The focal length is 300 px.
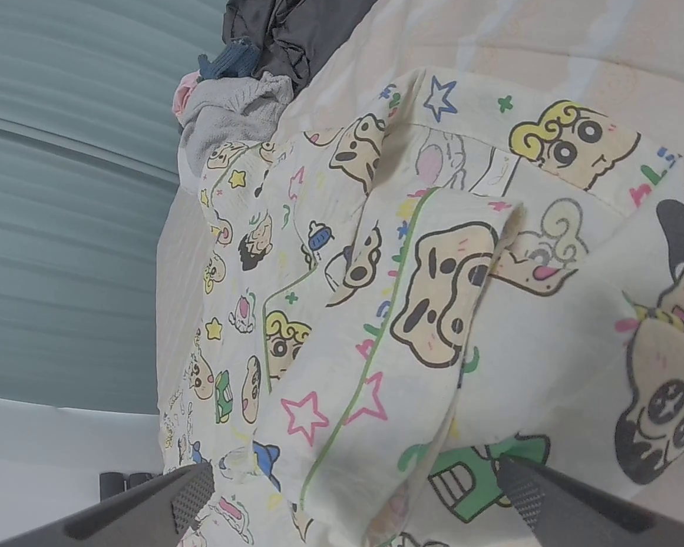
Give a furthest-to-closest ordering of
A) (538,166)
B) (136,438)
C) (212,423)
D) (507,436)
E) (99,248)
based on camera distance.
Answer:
(136,438), (99,248), (212,423), (538,166), (507,436)

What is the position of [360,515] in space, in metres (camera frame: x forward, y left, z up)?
(0.087, -0.006, -0.084)

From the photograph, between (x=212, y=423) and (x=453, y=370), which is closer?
(x=453, y=370)

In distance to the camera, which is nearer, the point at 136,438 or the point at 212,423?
the point at 212,423

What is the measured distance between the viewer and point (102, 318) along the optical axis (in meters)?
1.476

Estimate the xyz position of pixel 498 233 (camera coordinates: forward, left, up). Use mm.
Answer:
(99, -54, 15)

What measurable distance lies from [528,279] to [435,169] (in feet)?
0.288

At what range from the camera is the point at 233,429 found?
8.79 inches

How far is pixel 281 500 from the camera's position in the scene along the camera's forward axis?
153 mm

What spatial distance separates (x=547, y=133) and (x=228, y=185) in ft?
0.982

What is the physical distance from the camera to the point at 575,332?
0.237 ft

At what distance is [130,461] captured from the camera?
1.429 m

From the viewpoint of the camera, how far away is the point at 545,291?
0.270 ft

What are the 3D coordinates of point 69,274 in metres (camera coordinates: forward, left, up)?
(1.284, 1.436, 0.038)

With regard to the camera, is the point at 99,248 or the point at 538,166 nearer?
the point at 538,166

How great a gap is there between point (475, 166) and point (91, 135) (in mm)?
1617

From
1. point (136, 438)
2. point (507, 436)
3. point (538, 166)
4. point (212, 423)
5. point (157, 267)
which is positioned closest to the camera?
point (507, 436)

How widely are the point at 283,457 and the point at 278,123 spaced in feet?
1.258

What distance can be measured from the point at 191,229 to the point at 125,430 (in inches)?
71.38

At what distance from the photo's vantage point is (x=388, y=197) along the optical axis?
0.165 meters

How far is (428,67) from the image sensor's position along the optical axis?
14.9 cm

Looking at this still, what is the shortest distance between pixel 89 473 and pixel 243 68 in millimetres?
2109

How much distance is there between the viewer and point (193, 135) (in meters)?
0.426
